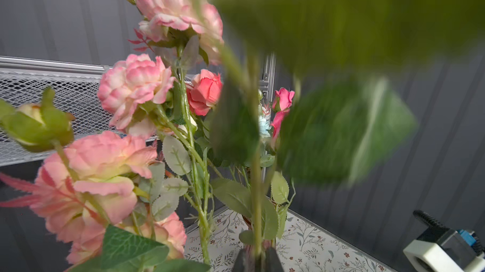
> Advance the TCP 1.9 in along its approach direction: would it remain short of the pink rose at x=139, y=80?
Yes
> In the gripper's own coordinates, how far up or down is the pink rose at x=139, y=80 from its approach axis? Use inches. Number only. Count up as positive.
2.9
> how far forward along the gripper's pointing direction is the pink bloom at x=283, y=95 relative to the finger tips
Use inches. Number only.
15.1
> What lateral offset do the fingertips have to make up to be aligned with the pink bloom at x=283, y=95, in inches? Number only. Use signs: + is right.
2.8
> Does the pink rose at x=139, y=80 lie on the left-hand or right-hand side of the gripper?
left
